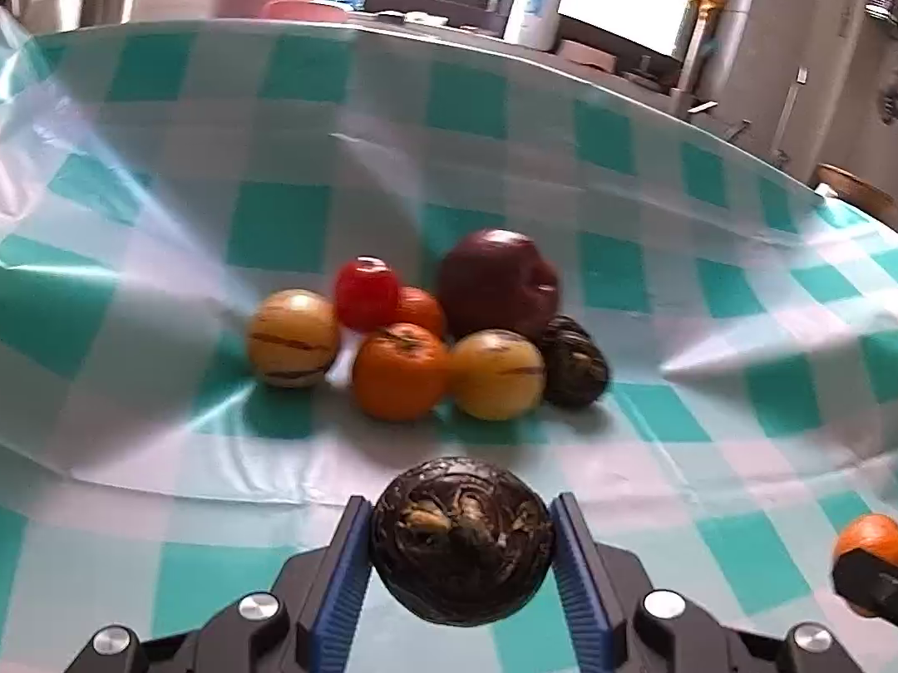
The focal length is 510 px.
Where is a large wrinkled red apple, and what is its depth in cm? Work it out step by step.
Position in the image: (496, 281)
Edges: (437, 282), (559, 284)
Size in pixels = sqrt((559 - 437)**2 + (284 - 282)**2) = 122 px
Physical size ~ 6.7 cm
Depth = focal length * physical size / size in pixels = 510 * 6.7 / 122 = 28.0 cm
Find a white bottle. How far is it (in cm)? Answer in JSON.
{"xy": [533, 22], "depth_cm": 80.5}
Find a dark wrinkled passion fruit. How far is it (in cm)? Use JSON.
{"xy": [459, 536], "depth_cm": 10.0}
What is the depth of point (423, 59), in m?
0.30
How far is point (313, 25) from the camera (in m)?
0.28
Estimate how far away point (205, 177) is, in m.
0.26
